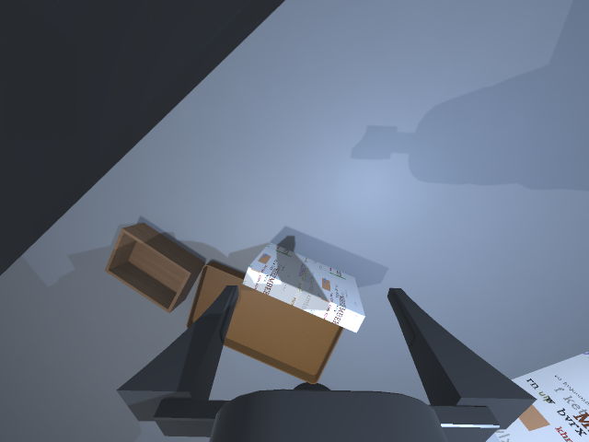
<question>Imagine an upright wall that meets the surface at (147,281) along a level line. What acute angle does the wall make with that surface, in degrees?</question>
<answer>Approx. 2 degrees</answer>
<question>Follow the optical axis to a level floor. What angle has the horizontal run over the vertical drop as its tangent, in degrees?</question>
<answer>Approx. 14 degrees</answer>
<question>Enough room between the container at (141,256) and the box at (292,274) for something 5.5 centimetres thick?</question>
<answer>Yep</answer>
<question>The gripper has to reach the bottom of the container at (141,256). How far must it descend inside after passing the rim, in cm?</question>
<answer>Approx. 3.8 centimetres</answer>
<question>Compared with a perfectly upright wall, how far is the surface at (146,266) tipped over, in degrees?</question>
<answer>Approx. 89 degrees</answer>
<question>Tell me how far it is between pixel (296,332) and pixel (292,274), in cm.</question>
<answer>Approx. 16.5 centimetres</answer>
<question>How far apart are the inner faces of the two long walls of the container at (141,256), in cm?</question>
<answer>Approx. 7.9 centimetres</answer>
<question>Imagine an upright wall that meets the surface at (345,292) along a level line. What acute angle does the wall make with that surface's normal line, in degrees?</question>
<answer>Approx. 90 degrees</answer>
